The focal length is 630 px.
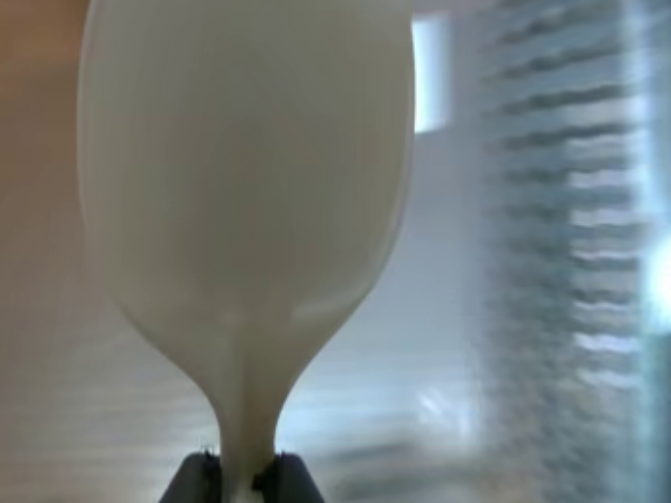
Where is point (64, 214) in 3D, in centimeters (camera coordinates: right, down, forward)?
(-11.4, -1.6, 25.0)

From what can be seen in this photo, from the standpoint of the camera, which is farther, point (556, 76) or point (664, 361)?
point (664, 361)

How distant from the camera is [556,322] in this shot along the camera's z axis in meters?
0.31

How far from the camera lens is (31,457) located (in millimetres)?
259

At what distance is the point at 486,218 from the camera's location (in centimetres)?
29.5

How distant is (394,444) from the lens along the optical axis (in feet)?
0.98

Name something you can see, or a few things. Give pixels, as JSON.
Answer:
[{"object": "white plastic spoon", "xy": [249, 168]}]

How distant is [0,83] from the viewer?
237 mm

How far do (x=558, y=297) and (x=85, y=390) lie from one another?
22.0 cm

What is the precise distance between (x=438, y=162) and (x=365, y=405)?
0.11 meters

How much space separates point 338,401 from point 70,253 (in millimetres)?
137

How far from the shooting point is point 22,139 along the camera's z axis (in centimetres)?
24.2

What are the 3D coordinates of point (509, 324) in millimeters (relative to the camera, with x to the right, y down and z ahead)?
(79, 34, 305)

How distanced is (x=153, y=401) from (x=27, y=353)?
59 mm

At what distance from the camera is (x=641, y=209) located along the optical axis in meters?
0.31

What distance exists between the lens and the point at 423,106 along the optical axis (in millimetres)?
280

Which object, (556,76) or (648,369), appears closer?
(556,76)

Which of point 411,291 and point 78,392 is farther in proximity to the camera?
point 411,291
